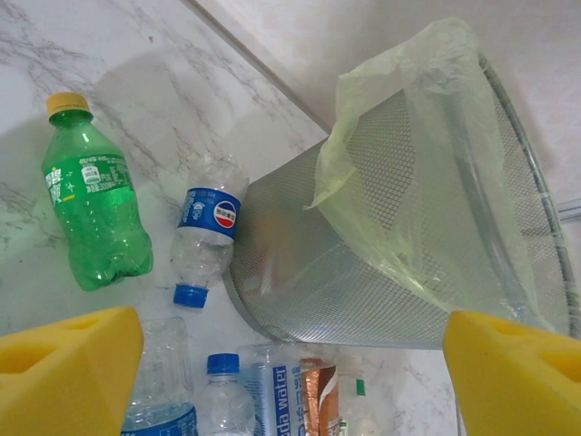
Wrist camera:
From the viewpoint of this photo, the green bottle is 10.4 inches away.
The physical length of the green bottle comes to roughly 6.2 inches.
The yellow cap appears at a camera distance of 11.1 inches.
